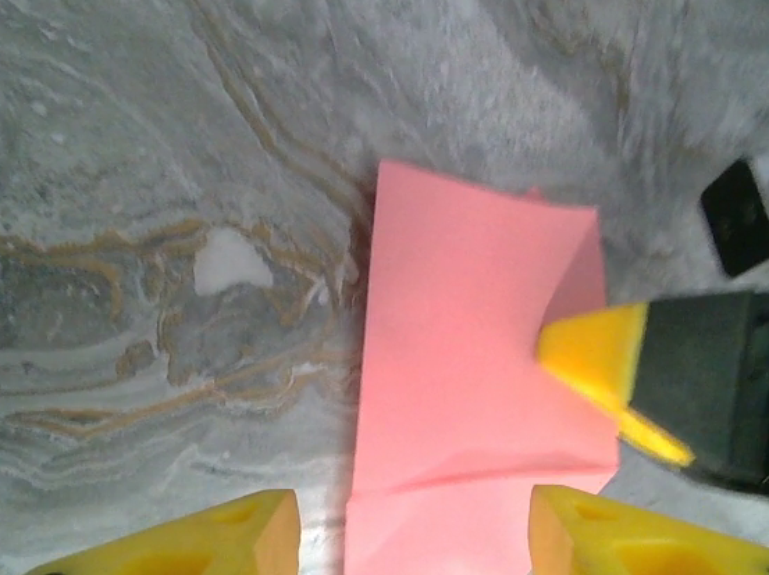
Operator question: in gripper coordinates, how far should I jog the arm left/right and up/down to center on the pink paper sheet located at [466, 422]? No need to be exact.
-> right 1 inch, down 2 inches
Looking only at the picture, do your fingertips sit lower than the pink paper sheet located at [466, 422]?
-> yes
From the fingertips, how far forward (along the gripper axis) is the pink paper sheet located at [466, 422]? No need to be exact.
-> 3 inches
